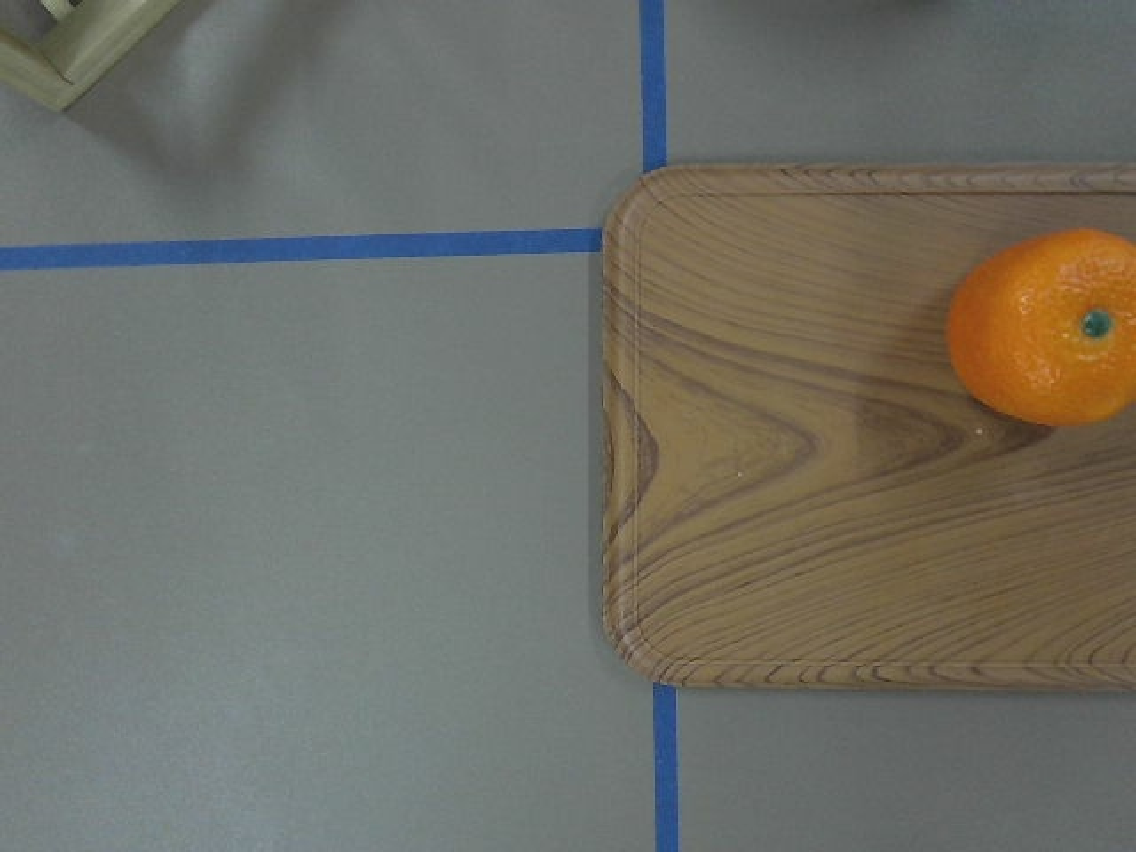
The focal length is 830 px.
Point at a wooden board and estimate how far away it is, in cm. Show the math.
Location: (826, 522)
Opposite edges: (869, 169), (869, 686)
Size in the image = 686 − 169 = 517 px
Physical size ≈ 21.3 cm
Depth = focal length × physical size ÷ size in the image = 830 × 21.3 ÷ 517 = 34.2 cm
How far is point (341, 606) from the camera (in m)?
0.363
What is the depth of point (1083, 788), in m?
0.352
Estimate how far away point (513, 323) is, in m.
0.354
